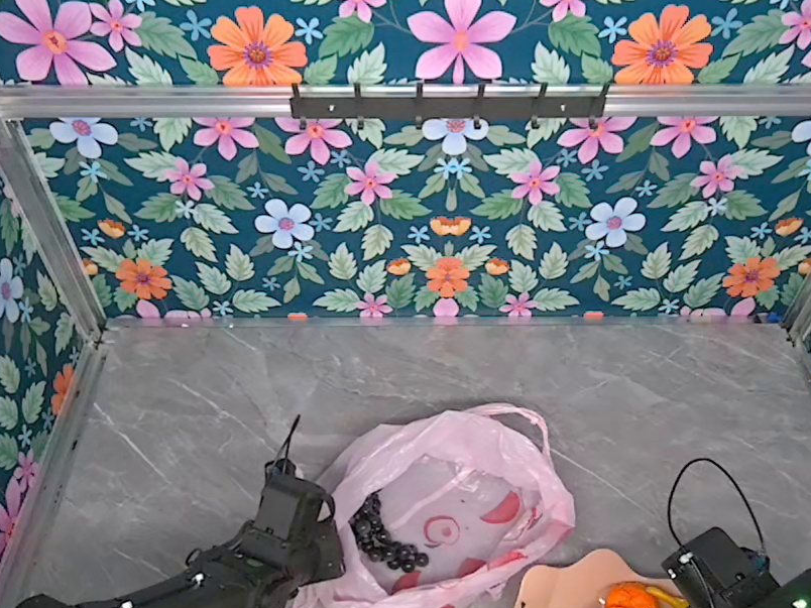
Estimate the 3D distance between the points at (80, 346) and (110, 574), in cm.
46.8
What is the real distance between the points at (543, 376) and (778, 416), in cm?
35.4
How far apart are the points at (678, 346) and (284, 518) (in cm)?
76.2
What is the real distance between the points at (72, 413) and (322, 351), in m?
0.41
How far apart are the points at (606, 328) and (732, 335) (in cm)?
20.5
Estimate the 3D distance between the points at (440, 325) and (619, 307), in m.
0.31
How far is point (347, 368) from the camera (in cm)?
117.7
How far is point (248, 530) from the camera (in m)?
0.73
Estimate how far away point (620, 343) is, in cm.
122.3
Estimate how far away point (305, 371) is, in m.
1.17
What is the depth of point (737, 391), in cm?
114.5
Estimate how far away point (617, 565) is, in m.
0.90
